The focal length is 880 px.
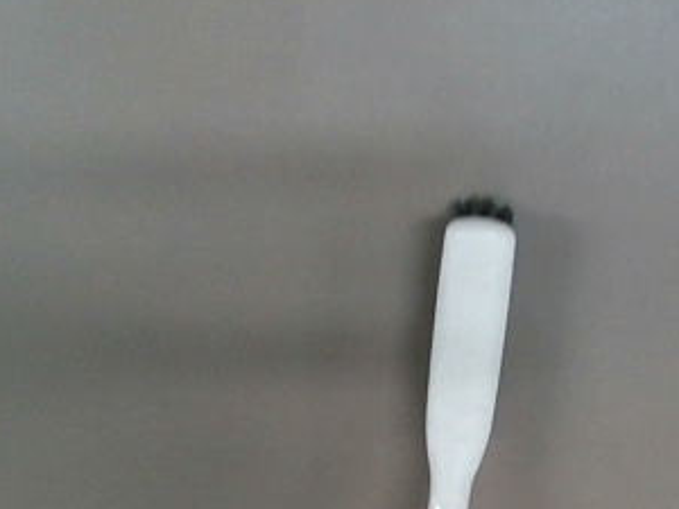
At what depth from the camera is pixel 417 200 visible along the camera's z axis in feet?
1.677

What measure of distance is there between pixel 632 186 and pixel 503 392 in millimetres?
146

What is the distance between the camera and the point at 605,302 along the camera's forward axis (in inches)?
19.78

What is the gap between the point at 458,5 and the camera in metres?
0.487

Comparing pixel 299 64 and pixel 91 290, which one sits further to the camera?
pixel 91 290

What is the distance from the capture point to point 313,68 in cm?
50.7

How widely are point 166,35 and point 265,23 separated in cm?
5.6

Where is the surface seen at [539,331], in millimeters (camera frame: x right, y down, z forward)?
(120, 46, 513)

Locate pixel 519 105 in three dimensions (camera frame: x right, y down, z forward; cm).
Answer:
(10.2, -8.4, 49.1)

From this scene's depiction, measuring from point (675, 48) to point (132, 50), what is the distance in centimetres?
30.3

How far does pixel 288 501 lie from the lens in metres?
0.562

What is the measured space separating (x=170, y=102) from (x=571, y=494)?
33.5 cm

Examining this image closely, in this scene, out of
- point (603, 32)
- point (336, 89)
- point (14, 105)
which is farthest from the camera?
point (14, 105)

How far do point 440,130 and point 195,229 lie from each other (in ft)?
0.510

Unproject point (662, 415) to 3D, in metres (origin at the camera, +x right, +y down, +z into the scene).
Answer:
(0.197, 0.098, 0.509)

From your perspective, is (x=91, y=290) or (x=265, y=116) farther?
(x=91, y=290)

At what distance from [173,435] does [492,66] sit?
0.298 meters

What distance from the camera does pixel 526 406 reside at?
20.59 inches

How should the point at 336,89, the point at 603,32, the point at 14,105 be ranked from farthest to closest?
the point at 14,105 → the point at 336,89 → the point at 603,32

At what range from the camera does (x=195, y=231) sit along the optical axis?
0.537 metres

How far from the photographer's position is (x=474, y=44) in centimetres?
48.9

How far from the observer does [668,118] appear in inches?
18.79
